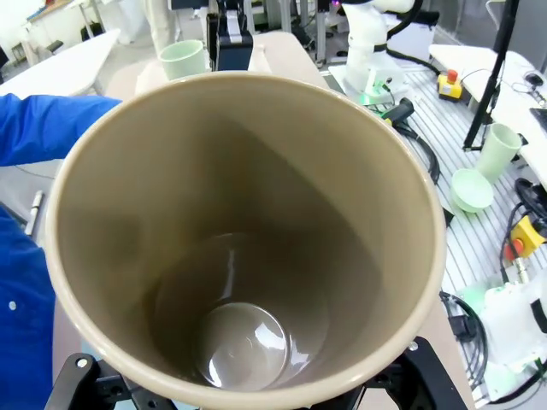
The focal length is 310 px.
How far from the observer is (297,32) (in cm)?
225.9

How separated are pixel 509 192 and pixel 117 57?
12.366 feet

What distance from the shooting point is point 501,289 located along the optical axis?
0.468 m

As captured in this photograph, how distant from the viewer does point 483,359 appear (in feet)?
1.326

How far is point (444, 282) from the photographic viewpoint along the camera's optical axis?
0.534 meters

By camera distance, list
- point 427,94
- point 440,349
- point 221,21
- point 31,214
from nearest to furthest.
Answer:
point 221,21, point 440,349, point 427,94, point 31,214

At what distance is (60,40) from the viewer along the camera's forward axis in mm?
2949

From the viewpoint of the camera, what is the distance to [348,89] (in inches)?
35.11

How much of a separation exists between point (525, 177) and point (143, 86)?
3.610 feet

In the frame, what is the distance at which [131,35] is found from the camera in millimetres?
3086

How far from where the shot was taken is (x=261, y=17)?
236.6 centimetres

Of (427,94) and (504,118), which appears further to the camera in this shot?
(427,94)

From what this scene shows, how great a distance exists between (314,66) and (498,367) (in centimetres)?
81.2

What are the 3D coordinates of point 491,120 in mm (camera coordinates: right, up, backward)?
(692, 281, -754)

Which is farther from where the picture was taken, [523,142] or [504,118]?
[504,118]

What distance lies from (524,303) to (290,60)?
0.781m

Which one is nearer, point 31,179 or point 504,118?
point 504,118

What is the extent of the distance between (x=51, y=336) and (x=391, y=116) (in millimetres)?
901

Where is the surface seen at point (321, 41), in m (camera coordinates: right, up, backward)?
(0.431, 1.340, -2.163)

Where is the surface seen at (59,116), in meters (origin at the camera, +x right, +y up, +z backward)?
(-0.326, 0.150, -0.396)

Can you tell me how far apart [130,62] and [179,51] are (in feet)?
9.560

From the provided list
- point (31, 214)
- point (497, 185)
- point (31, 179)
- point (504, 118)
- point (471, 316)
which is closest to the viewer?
point (471, 316)

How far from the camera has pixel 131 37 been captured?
3112 millimetres
